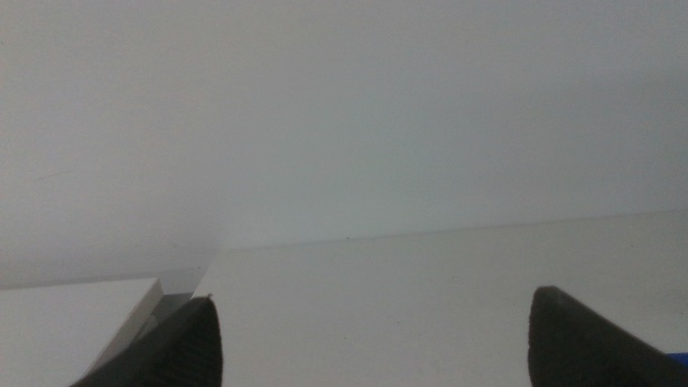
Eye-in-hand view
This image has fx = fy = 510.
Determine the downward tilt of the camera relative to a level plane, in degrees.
20°

